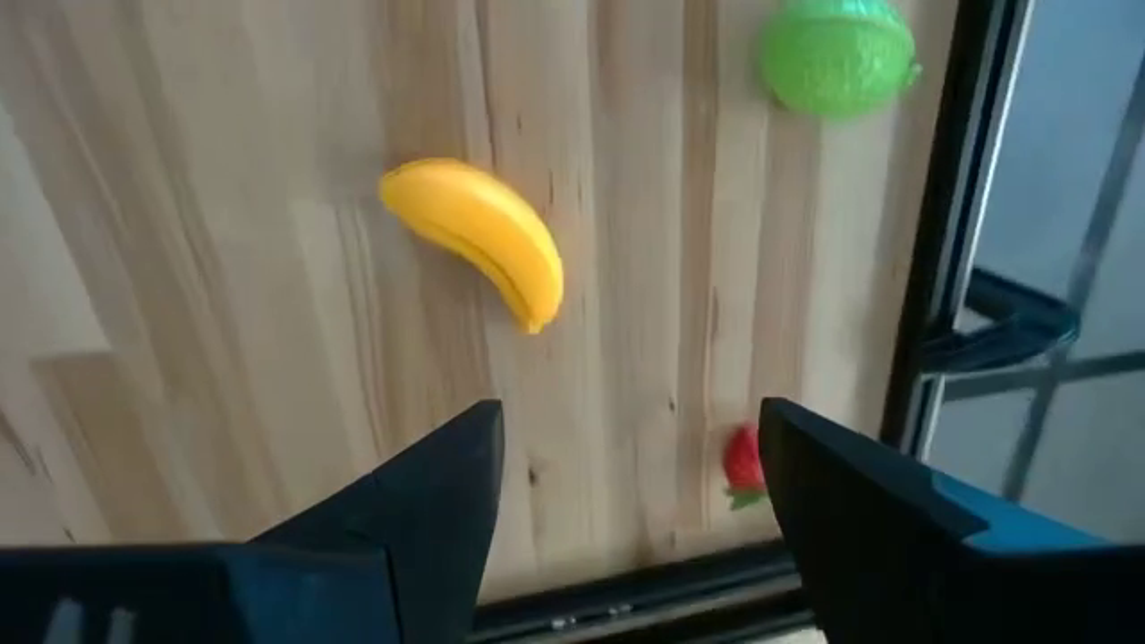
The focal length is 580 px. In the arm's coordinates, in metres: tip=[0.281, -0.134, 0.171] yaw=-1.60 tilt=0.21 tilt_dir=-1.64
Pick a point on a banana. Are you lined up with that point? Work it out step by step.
Banana: pixel (478, 237)
Going straight down, the gripper lands at: (526, 240)
Gap right in the picture ≈ -0.021 m
Gap up in the picture ≈ 0.002 m
Picture right, in the arm's axes = (cos(yaw), sin(yaw)) = (cos(-1.60), sin(-1.60)) = (-0.029, -1.000)
Picture up, in the arm's axes = (-sin(yaw), cos(yaw)) = (1.000, -0.029)
Move = gap right · picture right + gap up · picture up = -0.021 · (-0.029, -1.000) + 0.002 · (1.000, -0.029) = (0.003, 0.021) m
New position = tip + move = (0.281, -0.134) + (0.003, 0.021) = (0.284, -0.113) m
Distance to move = √(0.003² + 0.021²) = 0.021 m
Lined up (within 0.02 m)? 0.021 ≥ 0.02, so no
